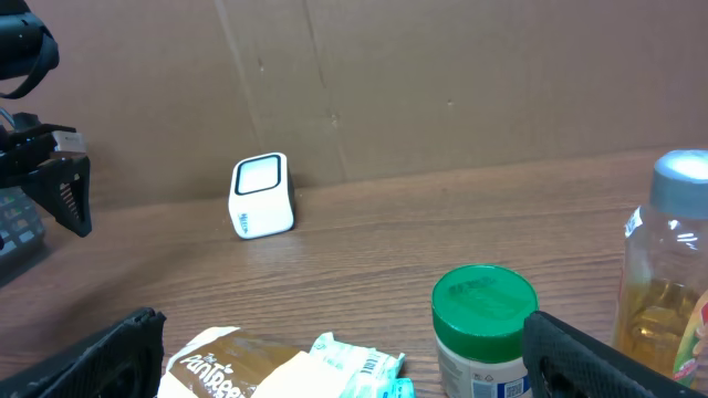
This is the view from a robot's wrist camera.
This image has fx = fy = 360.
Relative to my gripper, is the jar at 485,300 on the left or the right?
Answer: Right.
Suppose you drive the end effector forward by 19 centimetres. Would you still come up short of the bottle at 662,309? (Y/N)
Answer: N.
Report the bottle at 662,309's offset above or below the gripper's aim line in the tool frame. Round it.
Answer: 7 centimetres down.
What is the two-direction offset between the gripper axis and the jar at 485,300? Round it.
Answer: 8 centimetres right / 8 centimetres down.
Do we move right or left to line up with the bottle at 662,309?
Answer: Right.
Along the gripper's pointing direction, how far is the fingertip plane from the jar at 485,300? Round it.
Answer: About 11 centimetres.
